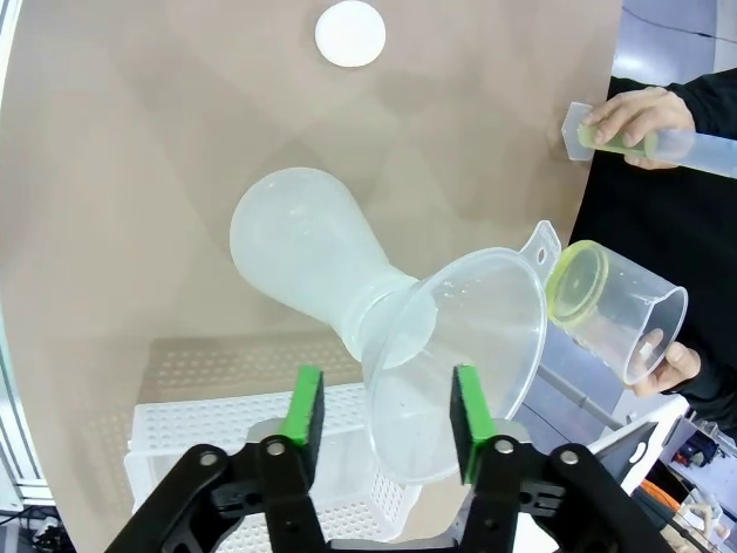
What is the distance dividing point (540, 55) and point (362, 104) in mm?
215

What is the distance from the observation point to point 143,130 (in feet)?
0.832

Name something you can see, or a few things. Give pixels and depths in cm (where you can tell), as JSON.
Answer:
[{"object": "tall measuring cylinder", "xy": [657, 143], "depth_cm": 30.1}, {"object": "funnel", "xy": [464, 348], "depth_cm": 20.0}, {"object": "clear beaker", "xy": [628, 313]}]

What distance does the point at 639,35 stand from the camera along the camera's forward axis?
1.570 metres

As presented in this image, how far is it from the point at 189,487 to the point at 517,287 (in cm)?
14.6

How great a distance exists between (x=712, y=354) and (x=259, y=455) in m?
0.520

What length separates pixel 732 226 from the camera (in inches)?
13.65

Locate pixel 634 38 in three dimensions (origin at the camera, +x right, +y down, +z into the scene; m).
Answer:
(1.311, -1.191, 1.561)

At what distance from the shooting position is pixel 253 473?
3.65 inches

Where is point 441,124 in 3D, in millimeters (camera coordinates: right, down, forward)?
(64, -135, 356)

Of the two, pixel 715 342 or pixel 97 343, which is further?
pixel 715 342

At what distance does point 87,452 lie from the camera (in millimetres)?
309

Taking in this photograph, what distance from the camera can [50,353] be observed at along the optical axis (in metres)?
0.269

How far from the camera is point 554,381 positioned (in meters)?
1.891

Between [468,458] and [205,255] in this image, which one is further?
[205,255]

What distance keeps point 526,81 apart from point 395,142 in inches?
6.55

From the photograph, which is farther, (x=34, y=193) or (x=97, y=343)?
(x=97, y=343)

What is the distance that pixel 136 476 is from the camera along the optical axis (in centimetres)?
26.6
